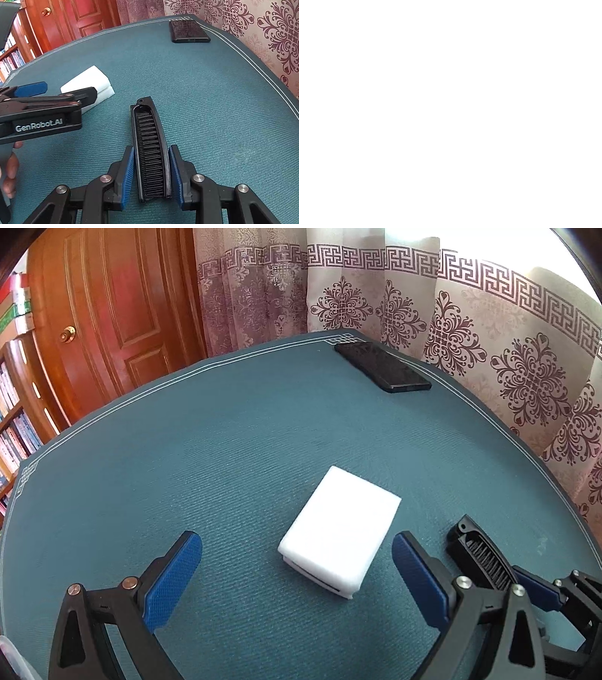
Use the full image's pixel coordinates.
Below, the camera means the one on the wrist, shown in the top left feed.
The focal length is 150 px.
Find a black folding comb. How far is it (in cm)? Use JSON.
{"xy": [151, 151], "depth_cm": 11.6}
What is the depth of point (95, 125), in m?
0.16
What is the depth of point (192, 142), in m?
0.13
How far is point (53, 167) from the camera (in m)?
0.13
